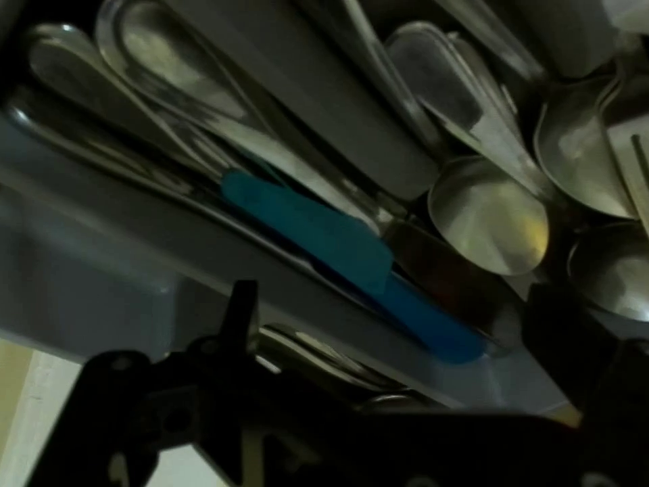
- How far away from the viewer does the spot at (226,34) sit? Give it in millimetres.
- 107 mm
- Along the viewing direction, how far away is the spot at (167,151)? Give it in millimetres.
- 150 mm
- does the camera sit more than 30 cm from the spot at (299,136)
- no
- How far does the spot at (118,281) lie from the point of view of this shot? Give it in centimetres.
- 20.5 cm
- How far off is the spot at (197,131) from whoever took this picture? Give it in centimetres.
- 14.3 cm
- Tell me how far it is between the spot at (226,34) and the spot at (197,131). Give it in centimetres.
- 4.1 cm
